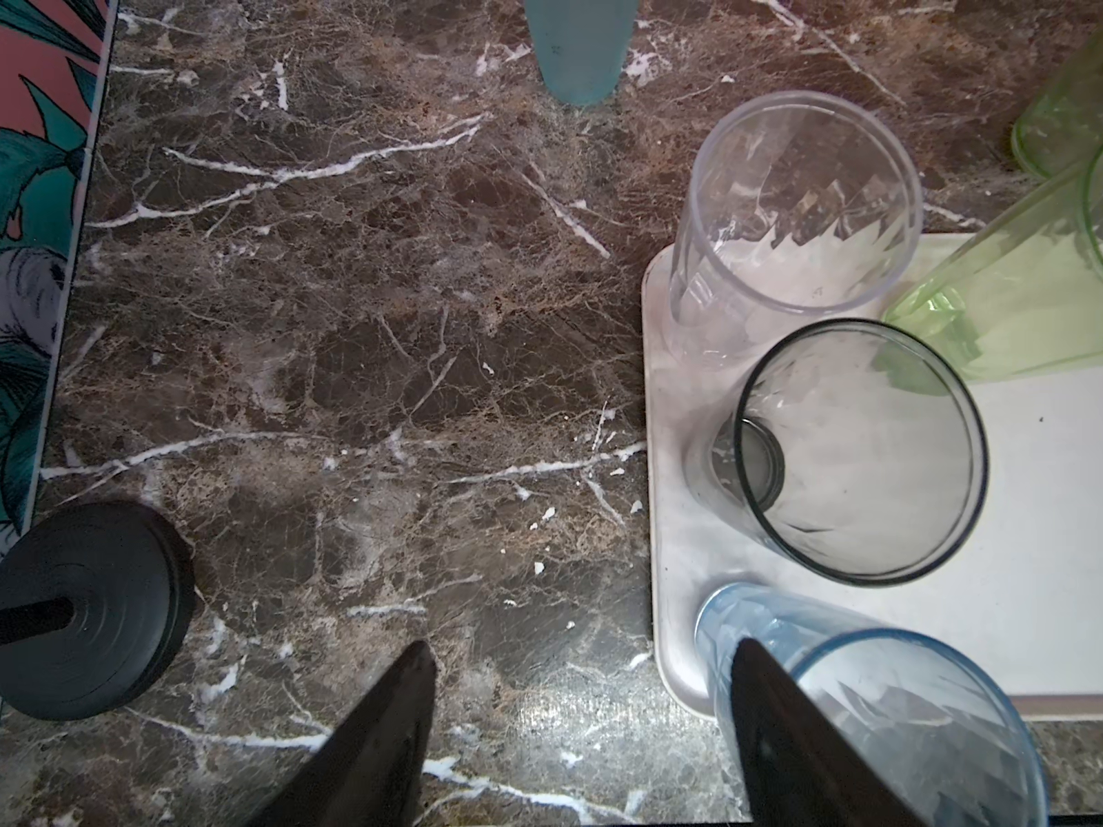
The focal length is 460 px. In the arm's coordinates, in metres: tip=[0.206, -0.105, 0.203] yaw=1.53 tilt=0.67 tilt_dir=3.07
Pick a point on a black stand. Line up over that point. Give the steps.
Black stand: at (92, 608)
Spot straight below the gripper: (573, 557)
Offset right in the image: about -0.272 m
Offset up in the image: about -0.024 m
Image right, in the arm's axes = (cos(yaw), sin(yaw)) = (cos(1.53), sin(1.53)) = (0.041, 0.999)
Image up, in the arm's axes = (-sin(yaw), cos(yaw)) = (-0.999, 0.041)
Move = offset right * image right + offset up * image up = -0.272 * (0.041, 0.999) + (-0.024) * (-0.999, 0.041) = (0.013, -0.273) m
Target = tip + move = (0.206, -0.105) + (0.013, -0.273) = (0.219, -0.378) m
Length of the move = sqrt(0.013^2 + (-0.273)^2) = 0.273 m
Lined up before moving (within 0.02 m)? 0.273 >= 0.02, so no
